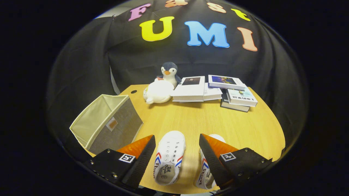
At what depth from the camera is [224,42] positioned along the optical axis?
492mm

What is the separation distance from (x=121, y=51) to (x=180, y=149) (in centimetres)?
105.4

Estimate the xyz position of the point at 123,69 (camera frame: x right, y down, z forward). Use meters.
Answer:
(-0.589, -0.395, 0.795)

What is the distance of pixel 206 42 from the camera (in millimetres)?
540

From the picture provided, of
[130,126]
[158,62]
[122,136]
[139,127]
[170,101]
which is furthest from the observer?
[158,62]

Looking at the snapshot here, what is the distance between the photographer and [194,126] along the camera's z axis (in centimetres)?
35.0

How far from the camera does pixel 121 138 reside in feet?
0.78

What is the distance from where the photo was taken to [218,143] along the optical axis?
4.11 inches

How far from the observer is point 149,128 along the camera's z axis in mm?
366

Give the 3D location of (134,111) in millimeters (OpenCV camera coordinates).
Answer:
(-163, 46, 318)

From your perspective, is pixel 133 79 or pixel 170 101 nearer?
pixel 170 101

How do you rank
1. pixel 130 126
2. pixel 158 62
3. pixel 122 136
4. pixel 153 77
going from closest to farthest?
pixel 122 136, pixel 130 126, pixel 158 62, pixel 153 77

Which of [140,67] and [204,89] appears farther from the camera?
[140,67]

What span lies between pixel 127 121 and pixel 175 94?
0.880ft

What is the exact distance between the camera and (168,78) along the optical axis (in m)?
0.55

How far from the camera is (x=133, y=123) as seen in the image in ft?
1.02

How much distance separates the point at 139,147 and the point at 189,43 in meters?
0.79

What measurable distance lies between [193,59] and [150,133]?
27.06 inches

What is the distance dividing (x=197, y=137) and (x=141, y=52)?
0.87 m

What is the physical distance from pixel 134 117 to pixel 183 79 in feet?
1.48

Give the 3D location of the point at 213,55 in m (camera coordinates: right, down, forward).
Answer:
(0.297, -0.436, 0.601)

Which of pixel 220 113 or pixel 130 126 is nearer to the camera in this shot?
pixel 130 126

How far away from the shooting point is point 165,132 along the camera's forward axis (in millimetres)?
341
